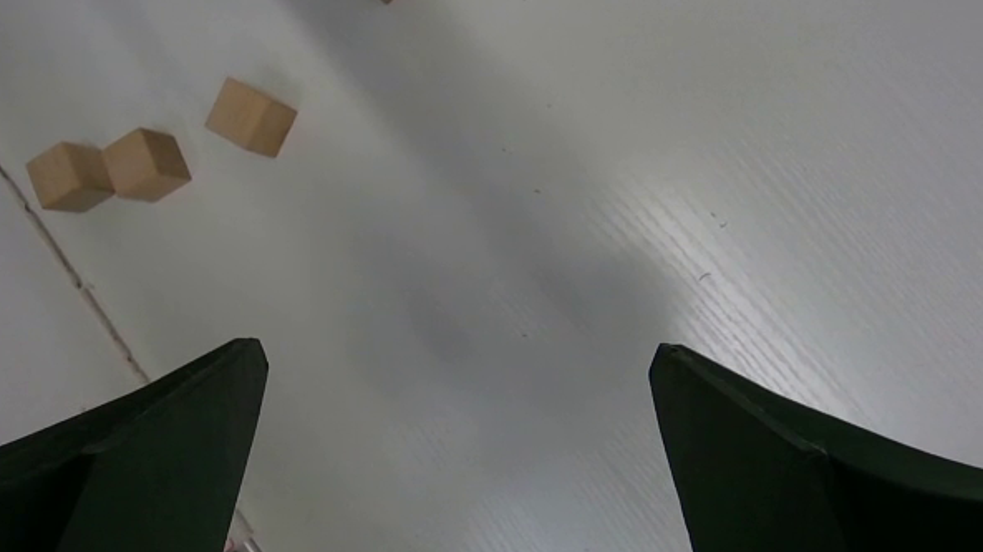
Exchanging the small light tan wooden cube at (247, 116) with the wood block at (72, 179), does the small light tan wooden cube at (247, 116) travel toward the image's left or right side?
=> Left.
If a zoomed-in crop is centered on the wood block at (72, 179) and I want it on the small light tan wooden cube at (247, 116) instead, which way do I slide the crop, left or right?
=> Right.
